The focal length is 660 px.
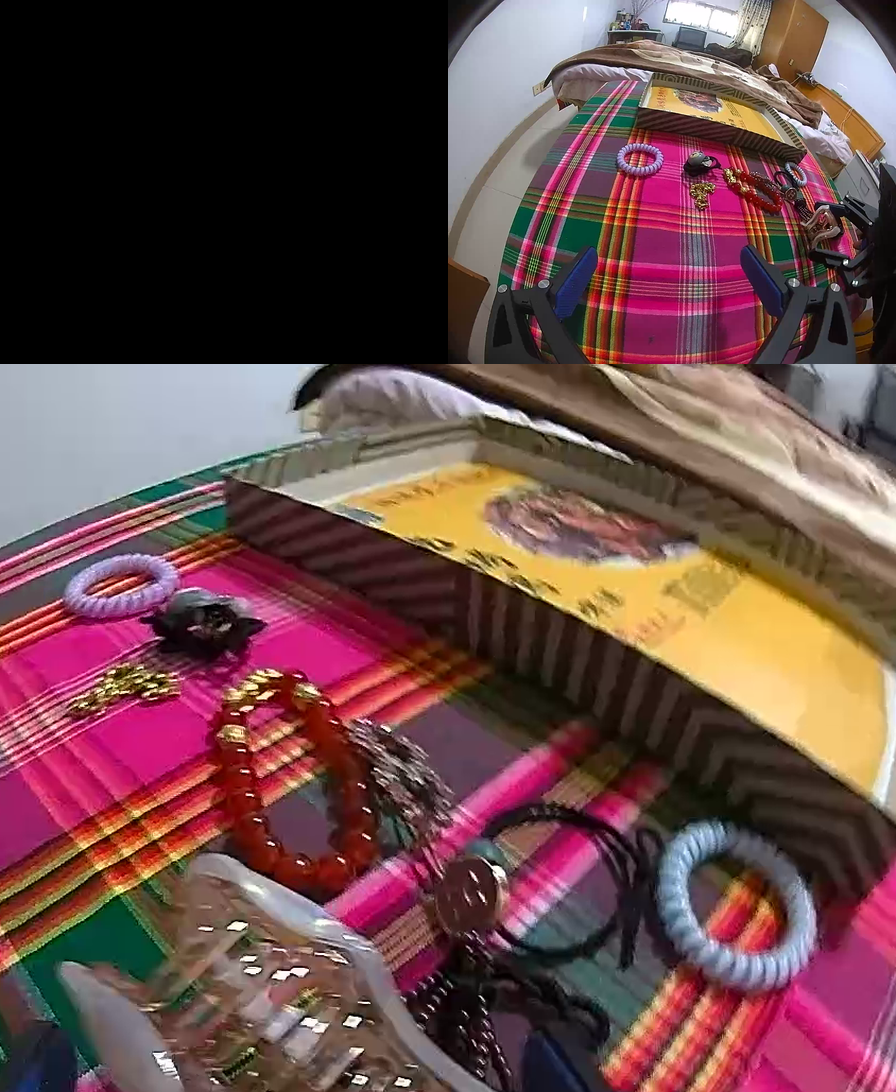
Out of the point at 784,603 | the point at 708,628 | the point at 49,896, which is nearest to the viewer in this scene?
the point at 49,896

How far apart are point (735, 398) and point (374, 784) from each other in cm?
124.4

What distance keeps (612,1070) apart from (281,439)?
1.669m

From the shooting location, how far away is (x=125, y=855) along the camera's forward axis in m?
0.156

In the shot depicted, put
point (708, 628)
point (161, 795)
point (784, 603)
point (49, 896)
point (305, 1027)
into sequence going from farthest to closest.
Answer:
point (784, 603) → point (708, 628) → point (161, 795) → point (49, 896) → point (305, 1027)

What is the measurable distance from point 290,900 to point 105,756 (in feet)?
0.389

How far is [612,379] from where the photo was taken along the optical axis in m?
0.875

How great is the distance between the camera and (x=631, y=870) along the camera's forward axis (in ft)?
0.579

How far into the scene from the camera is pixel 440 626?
0.254 meters

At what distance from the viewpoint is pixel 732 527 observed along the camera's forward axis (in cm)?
36.8

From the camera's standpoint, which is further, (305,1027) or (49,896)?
(49,896)

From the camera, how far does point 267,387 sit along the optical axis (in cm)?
140.9

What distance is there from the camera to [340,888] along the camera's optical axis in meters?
0.157

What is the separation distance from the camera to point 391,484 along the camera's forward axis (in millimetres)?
389

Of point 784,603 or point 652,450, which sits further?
point 652,450

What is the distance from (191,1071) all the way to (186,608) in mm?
181

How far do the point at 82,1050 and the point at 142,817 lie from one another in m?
0.072

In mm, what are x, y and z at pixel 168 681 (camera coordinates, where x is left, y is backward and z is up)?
(95, -212, 18)

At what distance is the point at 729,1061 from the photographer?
134 millimetres

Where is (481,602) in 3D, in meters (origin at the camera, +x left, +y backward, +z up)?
(-0.013, -0.232, 0.045)

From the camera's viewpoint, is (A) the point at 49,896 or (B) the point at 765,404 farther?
(B) the point at 765,404

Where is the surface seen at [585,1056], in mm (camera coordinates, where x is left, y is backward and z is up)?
(-24, -91, -49)

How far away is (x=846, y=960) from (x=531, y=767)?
0.386 feet
